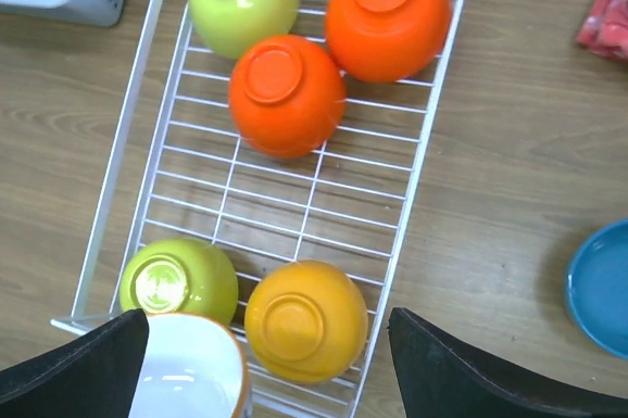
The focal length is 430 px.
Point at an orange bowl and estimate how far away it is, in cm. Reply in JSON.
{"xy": [382, 40], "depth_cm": 34.8}
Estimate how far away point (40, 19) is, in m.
0.542
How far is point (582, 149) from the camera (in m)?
0.384
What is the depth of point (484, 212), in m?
0.402
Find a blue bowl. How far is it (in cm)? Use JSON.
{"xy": [598, 271], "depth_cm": 36.9}
